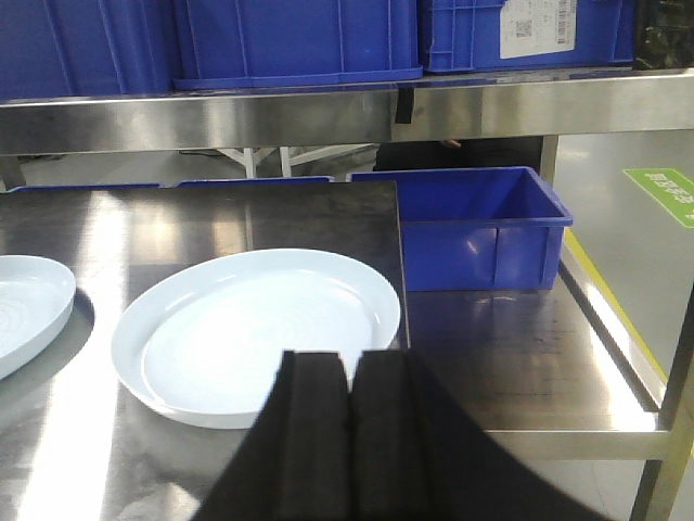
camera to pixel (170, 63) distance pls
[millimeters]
~732 mm
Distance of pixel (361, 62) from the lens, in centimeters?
~73.1 cm
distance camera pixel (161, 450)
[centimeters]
~28.5 cm
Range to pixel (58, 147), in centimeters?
~62.7 cm
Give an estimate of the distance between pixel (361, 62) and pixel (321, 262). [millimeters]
~406 mm
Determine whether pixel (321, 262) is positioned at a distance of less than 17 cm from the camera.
no
